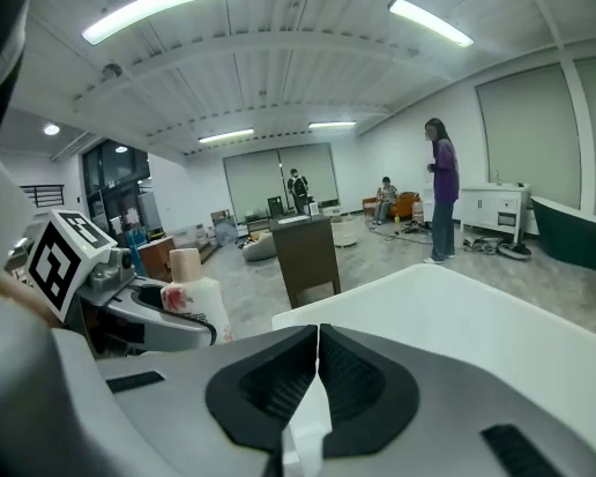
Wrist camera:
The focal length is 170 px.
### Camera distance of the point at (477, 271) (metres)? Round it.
Around 1.21 m.

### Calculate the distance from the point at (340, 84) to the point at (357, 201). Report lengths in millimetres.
Around 3568 mm.

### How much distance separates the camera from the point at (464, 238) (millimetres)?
Around 1927 mm.

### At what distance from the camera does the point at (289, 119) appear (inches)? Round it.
Around 146 in.

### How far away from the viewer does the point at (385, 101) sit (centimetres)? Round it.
Around 304 cm.

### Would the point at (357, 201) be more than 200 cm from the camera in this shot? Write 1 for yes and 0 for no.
1

